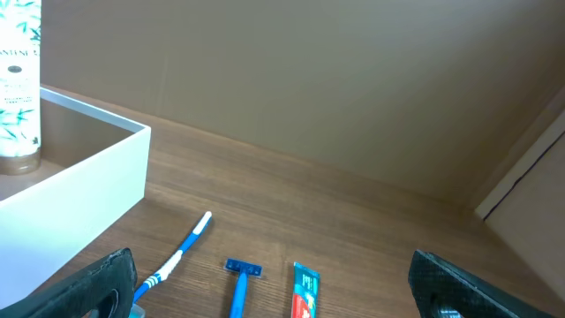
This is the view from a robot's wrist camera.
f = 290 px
Which is closest to the gripper fingers — the toothbrush at <161, 274> or the white bottle?
1) the toothbrush 2) the white bottle
1) the toothbrush
Aligning with the toothpaste. Lateral correction? Vertical correction?
1) right: 1.2 inches, up: 7.4 inches 2) left: 1.2 inches, down: 7.4 inches 3) right: 1.2 inches, down: 7.4 inches 4) left: 1.2 inches, up: 7.4 inches
3) right: 1.2 inches, down: 7.4 inches
What is the depth gap between the gripper fingertips and the toothpaste, along the approach direction only?
1) 6.6 inches 2) 3.8 inches
1) 6.6 inches
